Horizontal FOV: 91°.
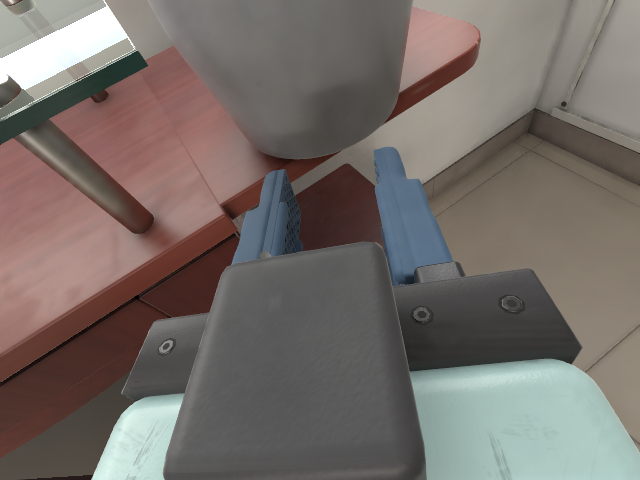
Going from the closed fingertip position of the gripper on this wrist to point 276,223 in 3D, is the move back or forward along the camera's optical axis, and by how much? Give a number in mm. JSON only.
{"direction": "back", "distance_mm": 35}

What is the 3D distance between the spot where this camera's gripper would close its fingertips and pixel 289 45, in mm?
65

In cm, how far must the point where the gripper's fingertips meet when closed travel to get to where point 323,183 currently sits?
53.6

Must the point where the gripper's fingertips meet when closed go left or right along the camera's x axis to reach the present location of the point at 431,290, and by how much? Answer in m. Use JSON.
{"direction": "right", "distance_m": 0.018}

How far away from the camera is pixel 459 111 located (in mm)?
969

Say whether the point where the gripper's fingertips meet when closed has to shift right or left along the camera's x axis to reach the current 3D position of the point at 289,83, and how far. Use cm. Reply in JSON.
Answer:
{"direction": "left", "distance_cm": 2.3}

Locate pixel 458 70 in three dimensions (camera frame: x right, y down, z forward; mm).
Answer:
(111, -136, 252)

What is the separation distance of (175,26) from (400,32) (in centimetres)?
11.5

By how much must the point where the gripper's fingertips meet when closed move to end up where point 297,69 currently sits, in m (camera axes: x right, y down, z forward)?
(-0.018, -0.055, -0.002)

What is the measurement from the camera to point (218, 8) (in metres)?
0.133

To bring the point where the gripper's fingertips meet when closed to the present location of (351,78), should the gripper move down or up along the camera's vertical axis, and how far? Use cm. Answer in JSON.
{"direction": "up", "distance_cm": 5.8}

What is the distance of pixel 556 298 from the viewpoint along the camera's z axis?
912 millimetres

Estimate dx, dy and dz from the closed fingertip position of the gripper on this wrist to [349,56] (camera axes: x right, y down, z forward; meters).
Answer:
(0.008, -0.063, 0.000)

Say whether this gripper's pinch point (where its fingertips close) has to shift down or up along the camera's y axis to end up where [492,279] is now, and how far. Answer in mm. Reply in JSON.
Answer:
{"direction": "down", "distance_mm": 37}

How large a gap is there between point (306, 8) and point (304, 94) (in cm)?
4.0

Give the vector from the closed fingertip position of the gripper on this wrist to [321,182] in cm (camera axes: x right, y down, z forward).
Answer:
(-0.4, -9.7, 53.1)

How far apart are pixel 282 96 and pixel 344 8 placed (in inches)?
1.95

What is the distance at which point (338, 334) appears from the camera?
1.74 inches

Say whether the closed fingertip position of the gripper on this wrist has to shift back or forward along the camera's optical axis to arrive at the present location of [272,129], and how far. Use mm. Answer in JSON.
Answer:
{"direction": "forward", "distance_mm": 37}

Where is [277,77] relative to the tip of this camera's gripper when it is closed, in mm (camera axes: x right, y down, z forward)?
(-28, -53, 1)
